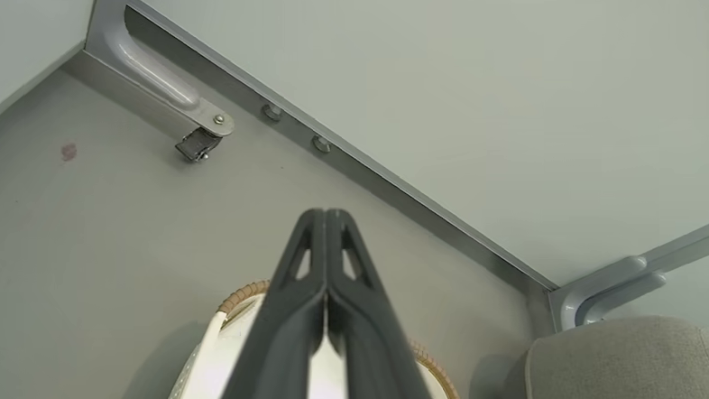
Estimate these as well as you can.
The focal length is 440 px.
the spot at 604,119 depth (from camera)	64 cm.
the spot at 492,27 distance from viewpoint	57 cm.
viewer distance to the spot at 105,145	55 cm.
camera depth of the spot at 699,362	51 cm.
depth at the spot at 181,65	70 cm.
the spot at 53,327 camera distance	41 cm.
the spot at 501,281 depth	94 cm.
